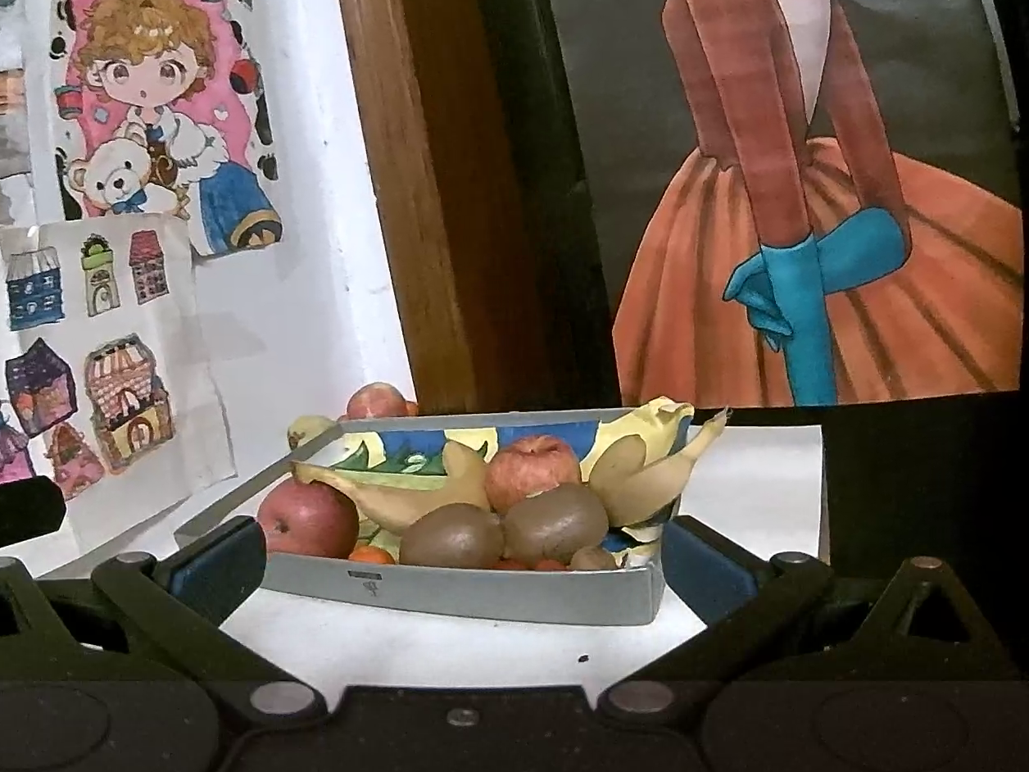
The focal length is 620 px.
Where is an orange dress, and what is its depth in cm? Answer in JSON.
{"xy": [936, 329], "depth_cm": 61.5}
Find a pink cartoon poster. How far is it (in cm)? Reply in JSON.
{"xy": [162, 114], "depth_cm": 49.1}
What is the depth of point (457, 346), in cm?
67.8
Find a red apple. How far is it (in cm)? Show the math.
Location: (540, 461)
Opposite edges: (485, 487), (572, 451)
Apparent span = √((572 - 485)² + (487 - 451)²) = 94 px
Physical span ≈ 6.4 cm
Distance from the camera = focal length · physical span / apparent span = 620 · 6.4 / 94 = 42.2 cm
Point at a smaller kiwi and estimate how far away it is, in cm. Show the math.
Location: (454, 535)
Opposite edges: (403, 532), (503, 536)
Apparent span = √((503 - 403)² + (536 - 532)²) = 100 px
Physical span ≈ 5.8 cm
Distance from the camera = focal length · physical span / apparent span = 620 · 5.8 / 100 = 36.0 cm
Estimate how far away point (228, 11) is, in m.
0.546
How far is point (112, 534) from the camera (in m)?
0.431
